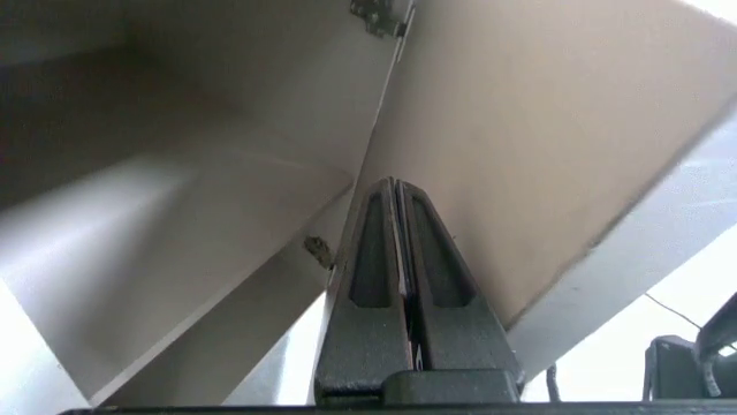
1. Pixel <121, 201> closer than pixel <347, 105>? Answer yes or no.
yes
2. Please verify whether the lens is less than 920 millimetres from pixel <238, 338>. Answer yes or no.
yes
3. Can you tell how far pixel <308, 47> is from the camera (mm)?
477 millimetres
